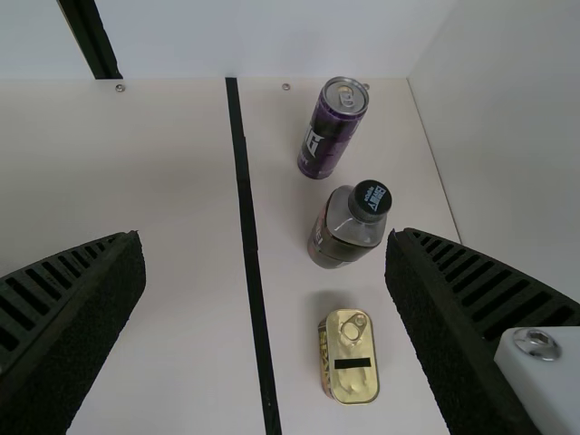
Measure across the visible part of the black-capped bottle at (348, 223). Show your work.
Physical size ≈ 7.0 cm
Opposite edges: (322, 210), (381, 239)
Size in pixels = √((381 − 322)² + (239 − 210)²) = 66 px
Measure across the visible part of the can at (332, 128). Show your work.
Physical size ≈ 5.3 cm
Opposite edges: (311, 121), (352, 135)
Size in pixels = √((352 − 311)² + (135 − 121)²) = 43 px
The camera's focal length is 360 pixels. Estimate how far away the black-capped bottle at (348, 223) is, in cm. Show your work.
Distance from the camera = focal length × physical size / size in pixels = 360 × 7.0 / 66 = 38.2 cm
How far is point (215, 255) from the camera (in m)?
0.464
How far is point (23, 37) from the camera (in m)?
0.457
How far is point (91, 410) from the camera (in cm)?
37.8
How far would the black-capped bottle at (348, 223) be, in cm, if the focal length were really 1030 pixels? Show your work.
Distance from the camera = focal length × physical size / size in pixels = 1030 × 7.0 / 66 = 109.2 cm
